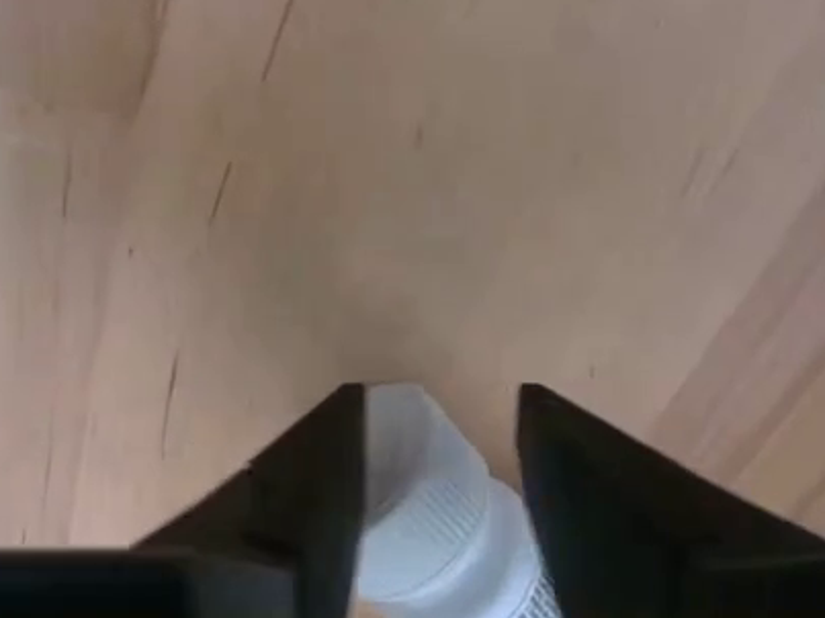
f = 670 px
As seen by the hand camera, should the hand move up or down to line up on the white-capped labelled bottle at (445, 557)? Answer in a sentence.
Answer:
To be aimed dead at the white-capped labelled bottle at (445, 557), I should move in my camera view down.
